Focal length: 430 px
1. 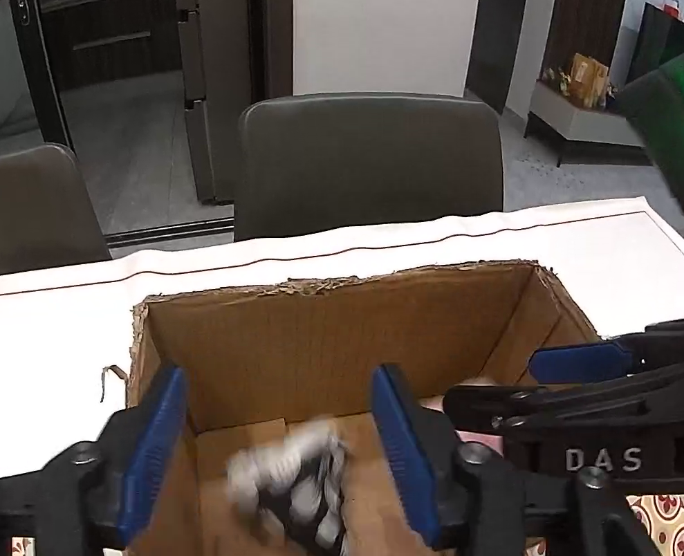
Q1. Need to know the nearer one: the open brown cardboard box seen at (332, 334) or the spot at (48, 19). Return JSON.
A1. {"value": "open brown cardboard box seen at (332, 334)"}

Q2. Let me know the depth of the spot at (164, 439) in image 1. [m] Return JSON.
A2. {"value_m": 0.091}

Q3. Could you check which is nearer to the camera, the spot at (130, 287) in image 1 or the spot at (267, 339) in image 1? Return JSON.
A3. {"value": "spot at (267, 339) in image 1"}

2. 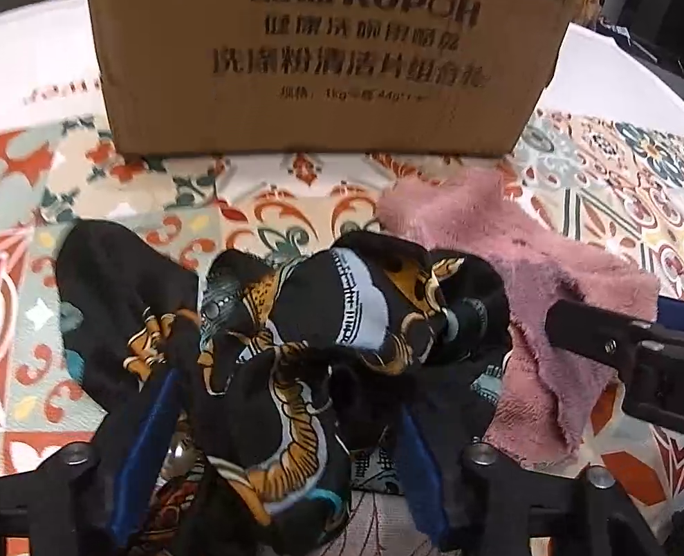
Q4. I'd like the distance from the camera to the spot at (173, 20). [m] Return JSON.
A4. {"value_m": 0.137}

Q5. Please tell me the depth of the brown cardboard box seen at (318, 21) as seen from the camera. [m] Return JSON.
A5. {"value_m": 0.154}

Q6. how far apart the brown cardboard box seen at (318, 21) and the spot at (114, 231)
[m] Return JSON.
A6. {"value_m": 0.126}

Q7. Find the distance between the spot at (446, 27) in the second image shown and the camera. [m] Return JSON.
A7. {"value_m": 0.166}

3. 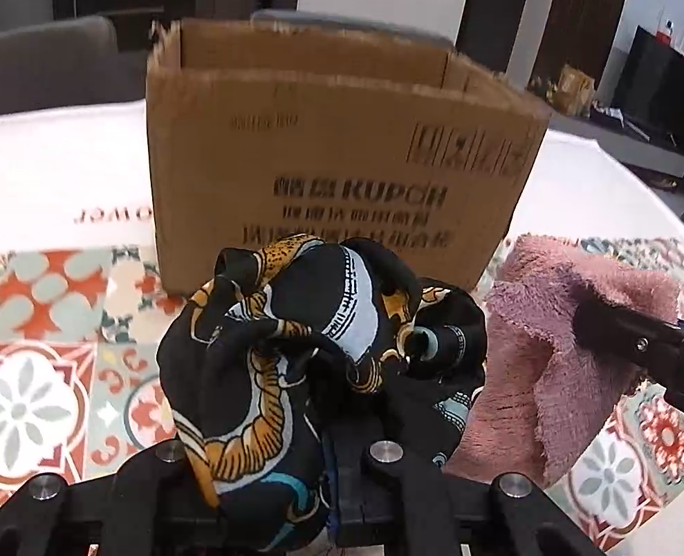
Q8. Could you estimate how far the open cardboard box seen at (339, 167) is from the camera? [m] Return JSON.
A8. {"value_m": 0.221}

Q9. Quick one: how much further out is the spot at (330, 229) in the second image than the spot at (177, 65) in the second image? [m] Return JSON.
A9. {"value_m": 0.038}

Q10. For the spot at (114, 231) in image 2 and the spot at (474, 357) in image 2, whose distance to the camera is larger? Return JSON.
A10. {"value": "spot at (114, 231) in image 2"}

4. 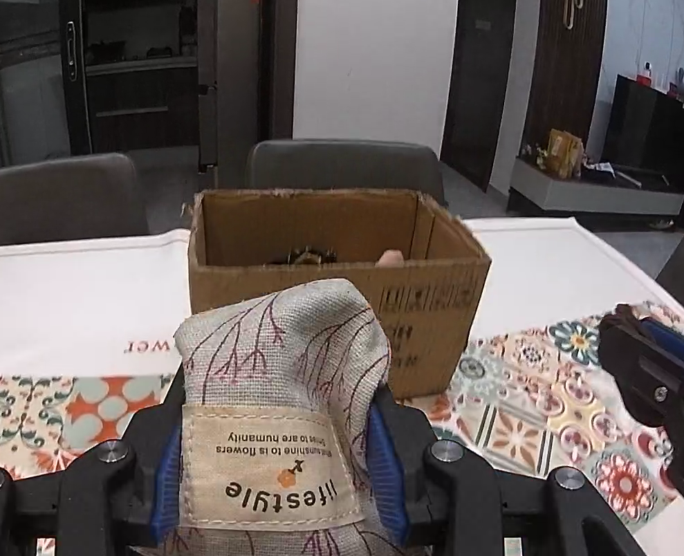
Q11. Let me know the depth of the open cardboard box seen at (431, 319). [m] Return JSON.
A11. {"value_m": 0.338}

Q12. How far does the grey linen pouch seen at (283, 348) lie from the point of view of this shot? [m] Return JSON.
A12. {"value_m": 0.100}

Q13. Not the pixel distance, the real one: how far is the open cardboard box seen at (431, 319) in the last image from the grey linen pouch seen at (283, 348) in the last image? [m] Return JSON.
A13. {"value_m": 0.253}

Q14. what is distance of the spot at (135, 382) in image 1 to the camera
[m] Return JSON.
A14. {"value_m": 0.161}

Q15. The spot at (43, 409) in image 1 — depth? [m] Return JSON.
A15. {"value_m": 0.282}

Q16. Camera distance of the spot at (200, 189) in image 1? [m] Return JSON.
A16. {"value_m": 1.613}

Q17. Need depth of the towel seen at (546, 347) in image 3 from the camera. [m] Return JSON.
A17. {"value_m": 0.164}

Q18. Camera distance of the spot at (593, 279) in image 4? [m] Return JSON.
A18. {"value_m": 0.642}

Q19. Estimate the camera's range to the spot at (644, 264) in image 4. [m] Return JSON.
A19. {"value_m": 2.453}

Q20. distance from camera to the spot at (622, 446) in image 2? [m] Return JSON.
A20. {"value_m": 0.155}

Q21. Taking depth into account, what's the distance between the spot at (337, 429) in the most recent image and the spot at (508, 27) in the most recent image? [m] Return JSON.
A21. {"value_m": 3.252}

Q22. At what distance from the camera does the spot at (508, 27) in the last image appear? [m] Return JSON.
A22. {"value_m": 2.502}

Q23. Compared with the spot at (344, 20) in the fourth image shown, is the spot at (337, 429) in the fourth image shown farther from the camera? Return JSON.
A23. {"value": false}

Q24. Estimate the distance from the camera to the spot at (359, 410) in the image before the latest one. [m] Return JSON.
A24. {"value_m": 0.094}

